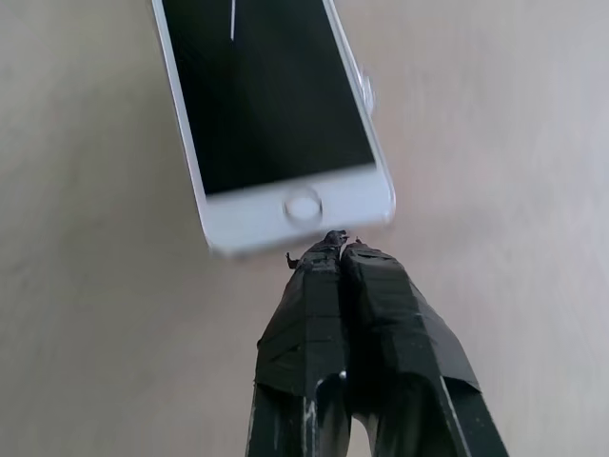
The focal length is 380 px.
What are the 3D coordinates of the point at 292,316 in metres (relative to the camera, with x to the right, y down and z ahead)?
(-0.001, 0.016, 0.067)

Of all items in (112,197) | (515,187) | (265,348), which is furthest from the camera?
(515,187)

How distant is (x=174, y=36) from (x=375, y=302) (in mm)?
94

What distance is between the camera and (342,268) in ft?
0.277

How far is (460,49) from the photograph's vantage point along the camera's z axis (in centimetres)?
14.7

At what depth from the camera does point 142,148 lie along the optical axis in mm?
118

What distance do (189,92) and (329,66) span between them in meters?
0.043

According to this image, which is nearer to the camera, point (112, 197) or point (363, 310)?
point (363, 310)

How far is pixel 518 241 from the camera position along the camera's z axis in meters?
0.137

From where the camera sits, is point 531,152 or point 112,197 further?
point 531,152

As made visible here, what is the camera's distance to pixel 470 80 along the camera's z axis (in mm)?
145

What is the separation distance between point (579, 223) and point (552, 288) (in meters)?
0.029

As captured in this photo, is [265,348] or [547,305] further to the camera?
[547,305]

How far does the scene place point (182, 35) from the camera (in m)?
0.108

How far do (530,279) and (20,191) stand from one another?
0.172m

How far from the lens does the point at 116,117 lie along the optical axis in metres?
0.119

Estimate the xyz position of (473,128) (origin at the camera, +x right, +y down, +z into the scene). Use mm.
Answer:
(66, -38, 142)

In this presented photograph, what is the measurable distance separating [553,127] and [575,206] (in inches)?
1.27

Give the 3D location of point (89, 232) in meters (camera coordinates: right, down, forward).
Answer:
(-0.064, 0.001, 0.114)

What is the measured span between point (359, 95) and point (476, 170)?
0.056 m

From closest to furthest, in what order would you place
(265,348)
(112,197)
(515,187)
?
(265,348) < (112,197) < (515,187)

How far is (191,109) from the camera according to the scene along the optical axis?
0.104 metres

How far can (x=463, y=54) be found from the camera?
0.481 ft
